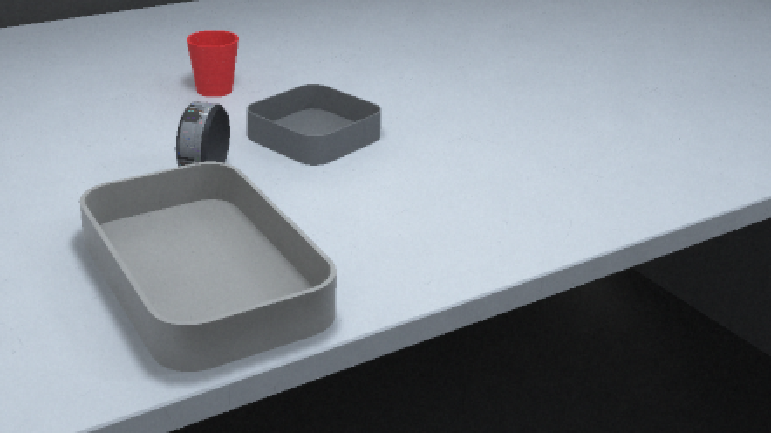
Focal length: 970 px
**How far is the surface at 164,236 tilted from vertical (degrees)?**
90°

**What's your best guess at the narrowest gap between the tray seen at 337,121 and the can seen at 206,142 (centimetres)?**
5.4 cm

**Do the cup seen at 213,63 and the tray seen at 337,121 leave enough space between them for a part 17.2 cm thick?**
Nope

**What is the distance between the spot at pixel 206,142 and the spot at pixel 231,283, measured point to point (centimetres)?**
20.1 cm

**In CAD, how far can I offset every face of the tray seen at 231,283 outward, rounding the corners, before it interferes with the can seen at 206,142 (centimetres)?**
1.6 cm

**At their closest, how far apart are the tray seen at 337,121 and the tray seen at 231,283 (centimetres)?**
12.1 cm

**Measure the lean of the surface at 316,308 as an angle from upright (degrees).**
0°

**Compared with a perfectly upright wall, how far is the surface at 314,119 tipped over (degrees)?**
90°

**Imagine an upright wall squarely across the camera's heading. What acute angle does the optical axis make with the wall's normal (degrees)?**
29°

